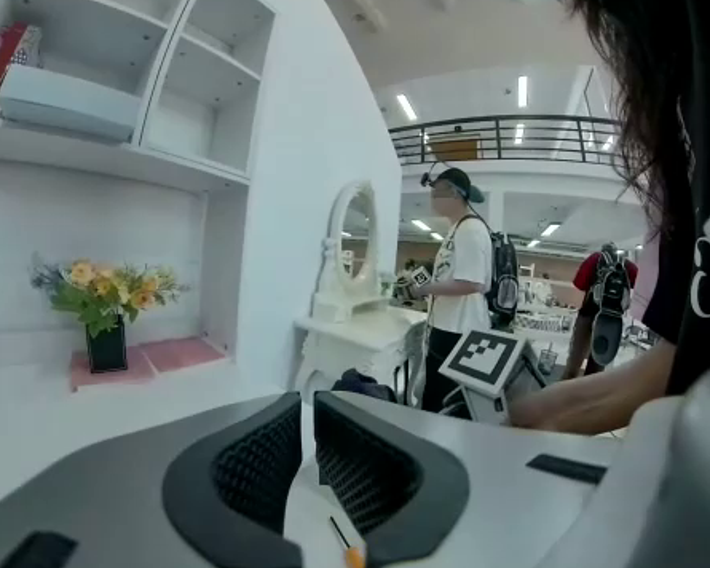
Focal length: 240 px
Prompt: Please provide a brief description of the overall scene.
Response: The photograph shows a bright, two-storey indoor space with white furniture, including a dressing table with an oval mirror and a unit holding a flower arrangement. Two people wearing backpacks stand in the background, while part of another person is visible at the right. The dark, textured jaws of a gripper appear in the foreground.

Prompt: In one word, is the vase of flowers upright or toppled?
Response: Upright

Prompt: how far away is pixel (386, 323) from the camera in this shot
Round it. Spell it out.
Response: One hundred thirty-eight centimetres.

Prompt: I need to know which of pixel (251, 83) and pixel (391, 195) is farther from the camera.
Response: Pixel (391, 195).

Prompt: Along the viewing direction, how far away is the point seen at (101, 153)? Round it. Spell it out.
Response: Twenty-eight centimetres.

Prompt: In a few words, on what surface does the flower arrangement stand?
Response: A white surface with pink sheets

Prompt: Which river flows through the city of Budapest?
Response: The Danube

